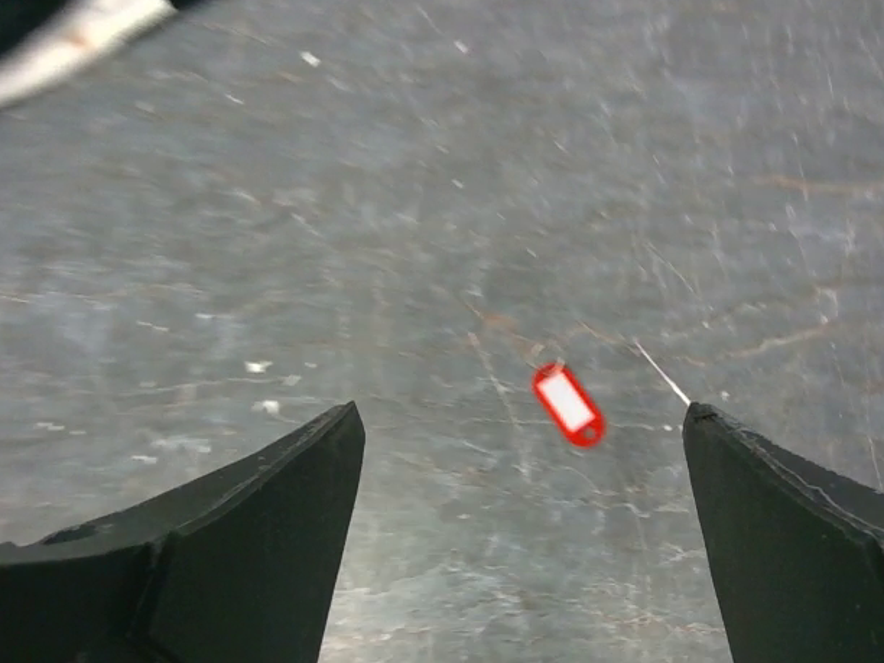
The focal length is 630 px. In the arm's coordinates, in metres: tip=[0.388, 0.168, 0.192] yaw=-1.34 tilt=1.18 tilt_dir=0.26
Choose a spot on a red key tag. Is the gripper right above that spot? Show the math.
Red key tag: pixel (571, 409)
Going straight down, the gripper lands at: (548, 481)
Offset right in the picture ≈ 0.013 m
Offset up in the picture ≈ 0.036 m
Picture right, in the arm's axes = (cos(yaw), sin(yaw)) = (cos(-1.34), sin(-1.34)) = (0.229, -0.973)
Picture up, in the arm's axes = (-sin(yaw), cos(yaw)) = (0.973, 0.229)
Move = offset right · picture right + offset up · picture up = 0.013 · (0.229, -0.973) + 0.036 · (0.973, 0.229) = (0.038, -0.004) m
New position = tip + move = (0.388, 0.168) + (0.038, -0.004) = (0.426, 0.164) m
Distance to move = √(0.038² + (-0.004)²) = 0.038 m
Lined up (within 0.02 m)? 0.038 ≥ 0.02, so no
